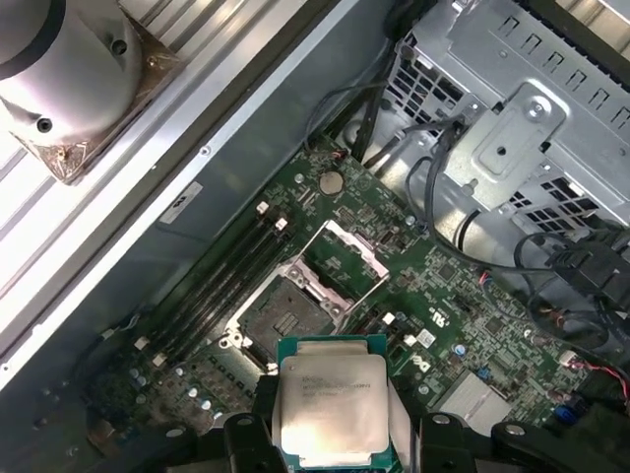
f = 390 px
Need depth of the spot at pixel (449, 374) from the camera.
about 0.322 meters
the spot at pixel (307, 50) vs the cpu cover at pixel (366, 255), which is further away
the cpu cover at pixel (366, 255)
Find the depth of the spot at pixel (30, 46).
about 0.265 meters
